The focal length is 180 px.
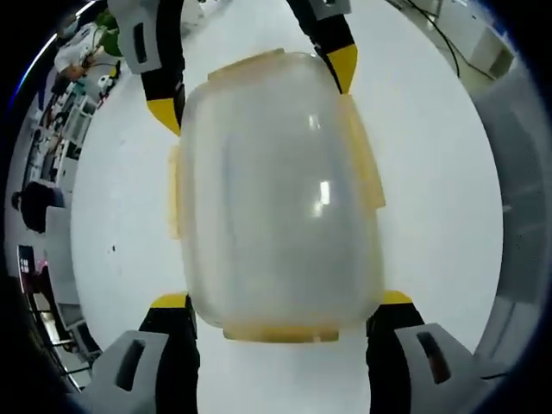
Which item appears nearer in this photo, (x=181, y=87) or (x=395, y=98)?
(x=181, y=87)

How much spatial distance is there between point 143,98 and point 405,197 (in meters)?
0.467

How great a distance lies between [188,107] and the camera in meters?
0.114

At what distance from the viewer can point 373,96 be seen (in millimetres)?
146

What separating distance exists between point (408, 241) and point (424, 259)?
0.026 metres

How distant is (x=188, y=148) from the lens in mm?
110

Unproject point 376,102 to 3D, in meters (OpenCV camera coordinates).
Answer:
(0.098, -0.107, 0.145)

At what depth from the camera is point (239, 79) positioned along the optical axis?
0.374ft

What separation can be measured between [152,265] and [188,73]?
30.3 centimetres

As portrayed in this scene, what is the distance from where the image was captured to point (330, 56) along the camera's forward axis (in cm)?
8.0

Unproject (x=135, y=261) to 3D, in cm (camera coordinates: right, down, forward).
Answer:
(-21.2, 7.9, 19.7)

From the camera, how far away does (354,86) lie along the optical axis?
15.2 cm

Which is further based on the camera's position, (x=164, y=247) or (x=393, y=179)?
(x=164, y=247)

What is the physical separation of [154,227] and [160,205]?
29mm

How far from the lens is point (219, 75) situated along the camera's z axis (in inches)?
4.48

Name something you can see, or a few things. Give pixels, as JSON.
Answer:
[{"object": "white worktop", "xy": [440, 172]}, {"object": "yellow latch", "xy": [285, 332]}]

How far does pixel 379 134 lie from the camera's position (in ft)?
0.467

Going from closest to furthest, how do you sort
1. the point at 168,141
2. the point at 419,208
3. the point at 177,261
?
1. the point at 419,208
2. the point at 177,261
3. the point at 168,141
